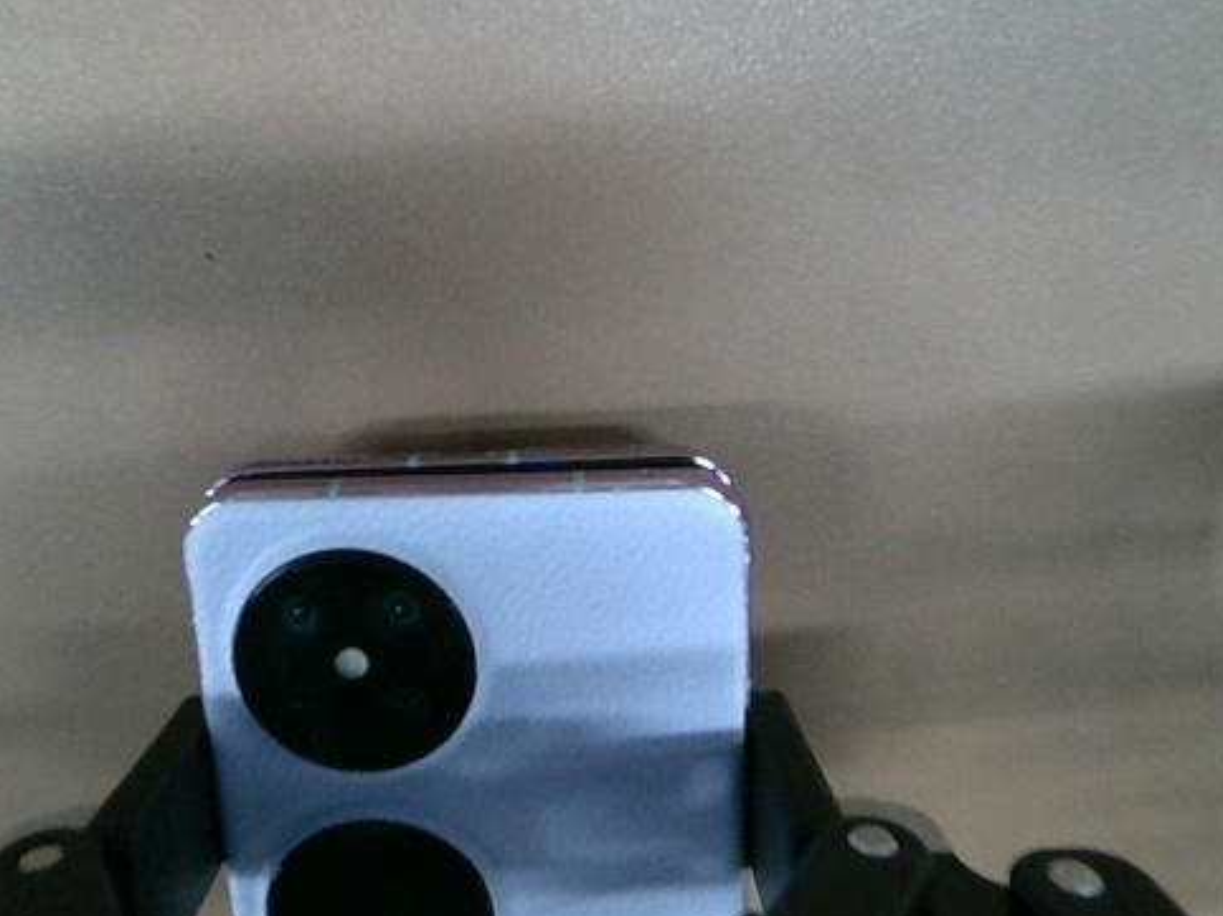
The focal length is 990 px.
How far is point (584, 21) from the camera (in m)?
0.129
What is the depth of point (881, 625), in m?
0.152
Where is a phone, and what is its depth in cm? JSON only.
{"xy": [475, 660], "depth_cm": 12.4}
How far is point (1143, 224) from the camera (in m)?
0.134
